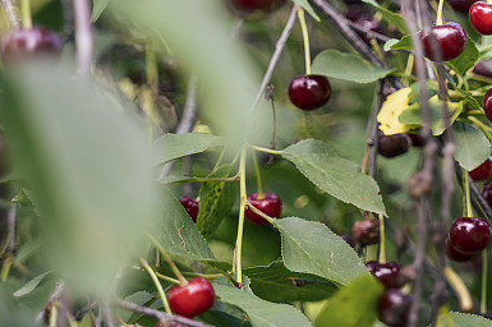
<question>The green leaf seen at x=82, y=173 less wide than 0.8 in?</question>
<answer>no</answer>
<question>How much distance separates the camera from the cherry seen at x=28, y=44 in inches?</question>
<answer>14.6</answer>
